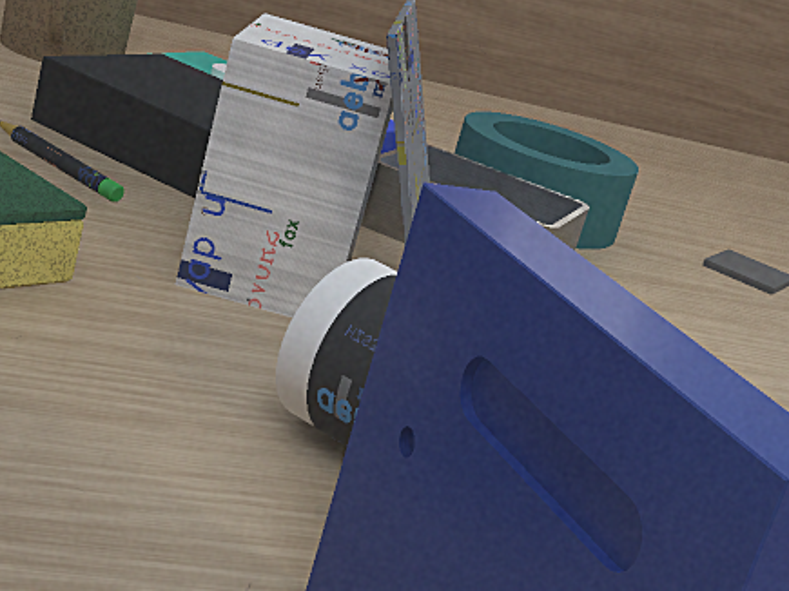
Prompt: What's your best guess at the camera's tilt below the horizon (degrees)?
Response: 20°

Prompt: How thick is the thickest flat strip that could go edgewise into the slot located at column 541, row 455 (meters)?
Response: 0.016m

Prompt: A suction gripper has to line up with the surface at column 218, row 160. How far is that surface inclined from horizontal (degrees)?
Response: 90°

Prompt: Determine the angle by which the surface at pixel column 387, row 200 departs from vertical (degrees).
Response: 0°

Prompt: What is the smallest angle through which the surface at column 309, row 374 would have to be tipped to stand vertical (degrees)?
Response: 4°

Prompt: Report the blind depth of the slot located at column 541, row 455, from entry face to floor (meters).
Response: 0.003m

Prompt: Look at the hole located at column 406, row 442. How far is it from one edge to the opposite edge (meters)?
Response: 0.008m

